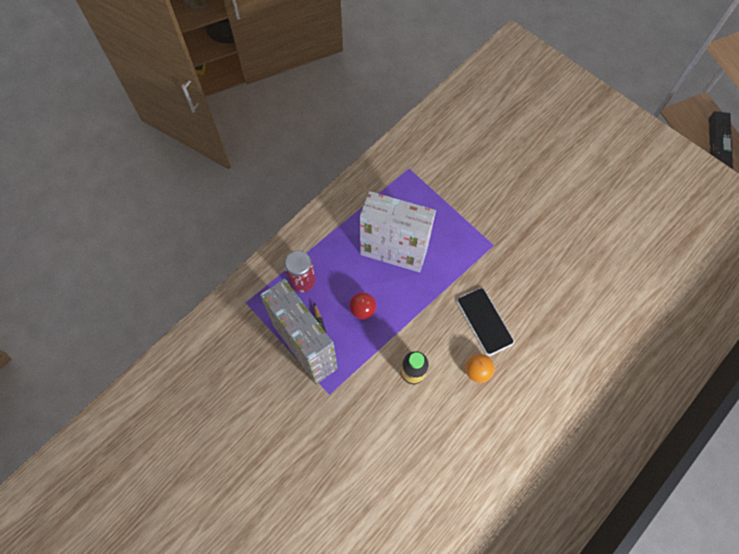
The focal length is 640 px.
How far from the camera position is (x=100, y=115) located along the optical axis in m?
2.65

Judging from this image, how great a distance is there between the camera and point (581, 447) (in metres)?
1.36

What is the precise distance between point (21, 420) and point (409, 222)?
1.65m

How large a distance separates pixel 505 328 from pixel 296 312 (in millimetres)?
499

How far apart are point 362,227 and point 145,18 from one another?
1047mm

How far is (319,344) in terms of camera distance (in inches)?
48.17

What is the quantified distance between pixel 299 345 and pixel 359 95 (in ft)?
5.66

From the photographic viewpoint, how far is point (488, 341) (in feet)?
4.73

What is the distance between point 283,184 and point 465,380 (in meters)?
1.38

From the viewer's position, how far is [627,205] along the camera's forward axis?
1.58 metres

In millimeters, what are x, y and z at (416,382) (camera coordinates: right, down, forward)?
(102, 232, 1396)

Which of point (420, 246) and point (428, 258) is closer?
point (420, 246)

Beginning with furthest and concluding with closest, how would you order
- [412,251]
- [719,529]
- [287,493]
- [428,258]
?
[719,529], [428,258], [412,251], [287,493]

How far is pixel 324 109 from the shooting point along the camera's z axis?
266.4cm

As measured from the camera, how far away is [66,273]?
2383 millimetres

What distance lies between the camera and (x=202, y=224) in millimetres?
2462

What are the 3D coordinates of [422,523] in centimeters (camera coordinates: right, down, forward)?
(10.9, 50.5, 130.5)

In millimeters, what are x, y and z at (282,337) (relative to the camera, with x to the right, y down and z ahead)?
(-197, 137, 1438)

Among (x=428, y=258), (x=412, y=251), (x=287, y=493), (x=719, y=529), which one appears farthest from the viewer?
(x=719, y=529)

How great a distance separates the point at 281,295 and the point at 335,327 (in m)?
0.23

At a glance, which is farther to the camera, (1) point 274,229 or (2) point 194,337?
(1) point 274,229

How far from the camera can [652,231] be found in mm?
1555
